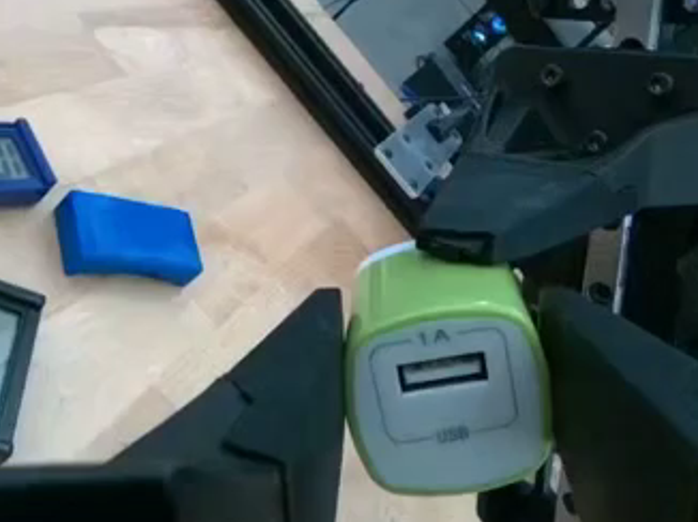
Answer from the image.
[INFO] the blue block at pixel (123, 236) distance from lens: 30.0 centimeters
